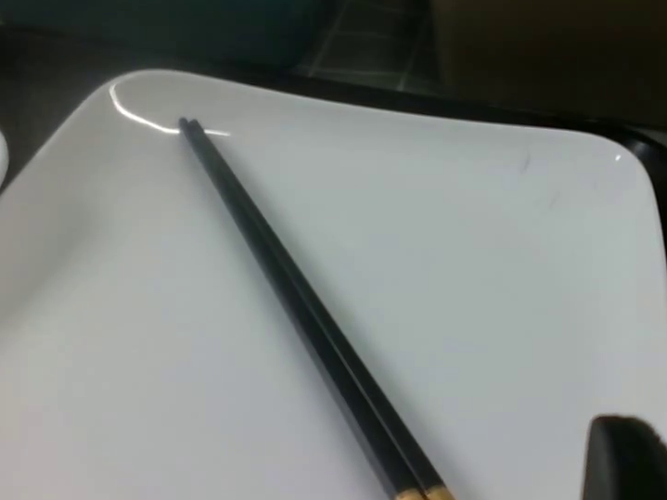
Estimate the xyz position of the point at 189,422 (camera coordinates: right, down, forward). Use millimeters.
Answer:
(-45, 54, 269)

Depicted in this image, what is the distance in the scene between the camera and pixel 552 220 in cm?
32.6

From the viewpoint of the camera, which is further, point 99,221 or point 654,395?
point 99,221

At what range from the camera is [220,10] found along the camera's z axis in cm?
42.4

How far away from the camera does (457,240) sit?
0.33 meters

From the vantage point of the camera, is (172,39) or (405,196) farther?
(172,39)

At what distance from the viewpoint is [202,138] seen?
368 millimetres

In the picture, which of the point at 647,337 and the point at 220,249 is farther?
the point at 220,249

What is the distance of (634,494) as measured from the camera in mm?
82

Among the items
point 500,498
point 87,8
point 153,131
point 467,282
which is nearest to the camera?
point 500,498

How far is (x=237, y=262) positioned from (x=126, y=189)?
0.211ft

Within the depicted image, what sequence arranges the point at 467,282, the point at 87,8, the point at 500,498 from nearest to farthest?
the point at 500,498 < the point at 467,282 < the point at 87,8

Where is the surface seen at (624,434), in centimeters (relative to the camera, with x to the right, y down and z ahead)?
(3.3, 2.1, 9.4)

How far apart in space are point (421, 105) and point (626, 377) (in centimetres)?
18.1

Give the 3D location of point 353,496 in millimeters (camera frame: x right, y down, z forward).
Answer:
(6, 73, 248)

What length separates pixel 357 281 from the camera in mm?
314

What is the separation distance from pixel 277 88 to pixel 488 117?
103 millimetres

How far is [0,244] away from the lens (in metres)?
0.31

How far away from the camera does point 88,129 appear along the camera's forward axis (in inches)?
14.19

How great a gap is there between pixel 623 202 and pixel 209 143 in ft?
0.57

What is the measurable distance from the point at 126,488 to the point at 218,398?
40mm

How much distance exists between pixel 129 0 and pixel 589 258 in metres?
0.27

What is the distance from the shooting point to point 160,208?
350 millimetres
